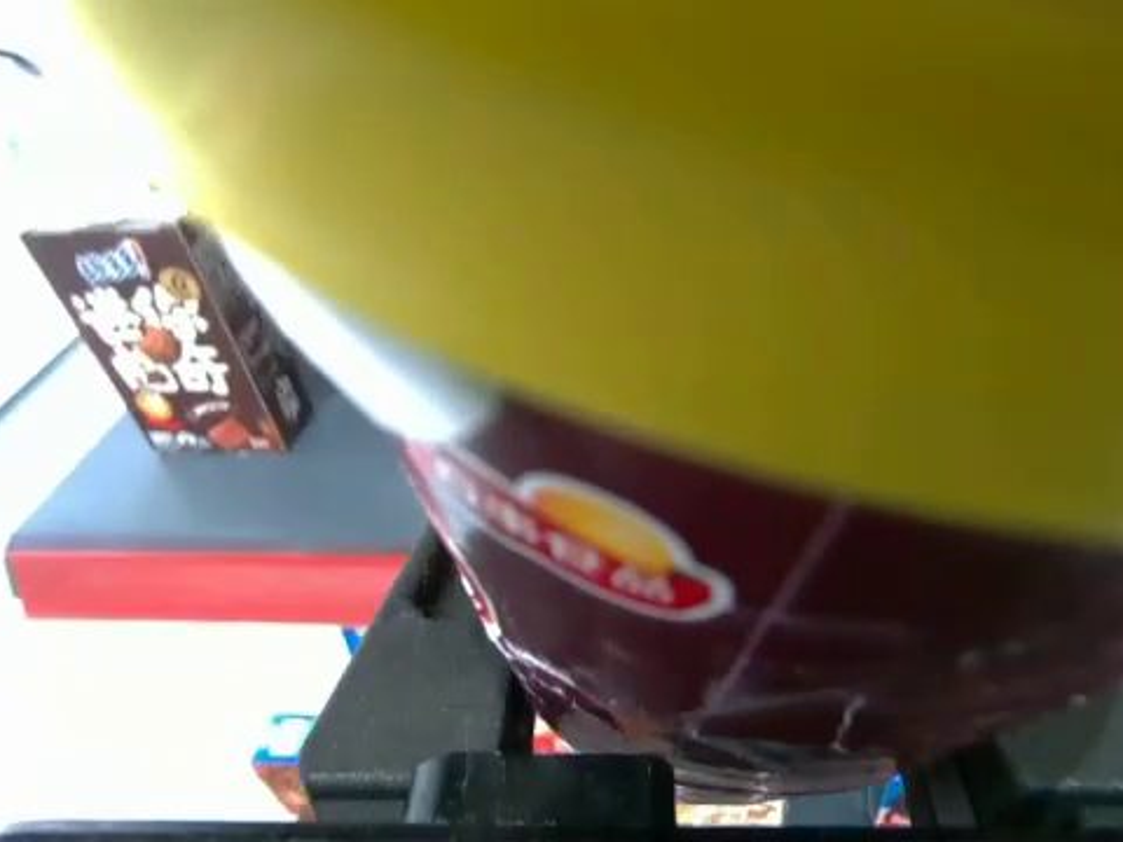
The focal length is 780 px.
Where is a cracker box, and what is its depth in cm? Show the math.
Position in the image: (181, 335)
Edge pixels: (110, 224), (255, 450)
Span in pixels = sqrt((255 - 110)**2 + (450 - 224)**2) = 269 px
Actual span ~ 14.4 cm
Depth = focal length * actual span / span in pixels = 780 * 14.4 / 269 = 41.8 cm
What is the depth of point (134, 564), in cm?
40.4
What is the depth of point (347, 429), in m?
0.467
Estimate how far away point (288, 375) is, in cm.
45.3
